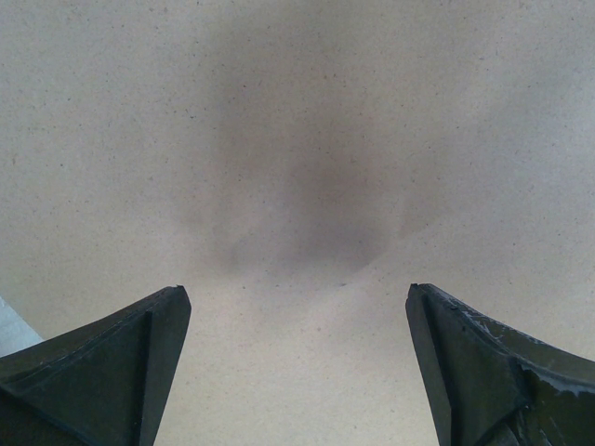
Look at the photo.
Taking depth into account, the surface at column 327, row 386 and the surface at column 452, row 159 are 133 millimetres apart.
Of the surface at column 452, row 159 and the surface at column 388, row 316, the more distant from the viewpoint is the surface at column 388, row 316.
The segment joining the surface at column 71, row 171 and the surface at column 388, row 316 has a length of 154 millimetres.
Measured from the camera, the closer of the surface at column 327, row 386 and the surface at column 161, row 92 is the surface at column 161, row 92.
